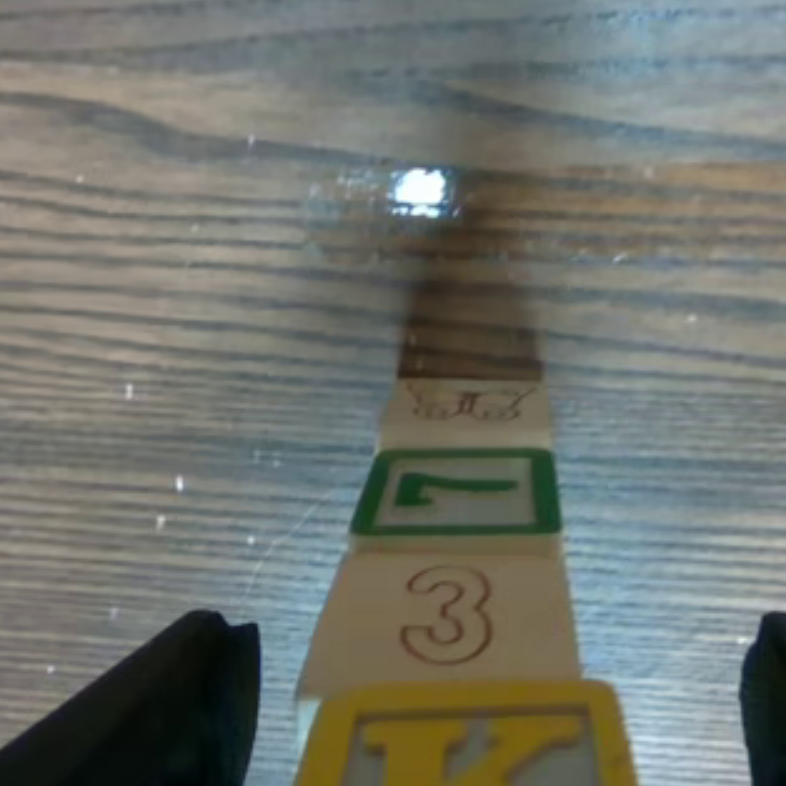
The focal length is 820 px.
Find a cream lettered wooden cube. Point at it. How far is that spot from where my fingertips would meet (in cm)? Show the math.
Where the fingertips would meet: pixel (462, 659), depth ≈ 9.5 cm
Cream lettered wooden cube: pixel (436, 619), depth ≈ 9.4 cm
Ahead = object depth - fingertip depth = 9.4 - 9.5 = -0.1 cm
Right of the fingertips ≈ -0.3 cm
Down from the fingertips ≈ -0.5 cm
Straight-line distance = √(ahead² + right² + down²) = √((-0.1)² + (-0.3)² + (-0.5)²) = 0.6 cm
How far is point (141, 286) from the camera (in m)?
0.162
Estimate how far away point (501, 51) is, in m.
0.147
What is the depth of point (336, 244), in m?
0.158
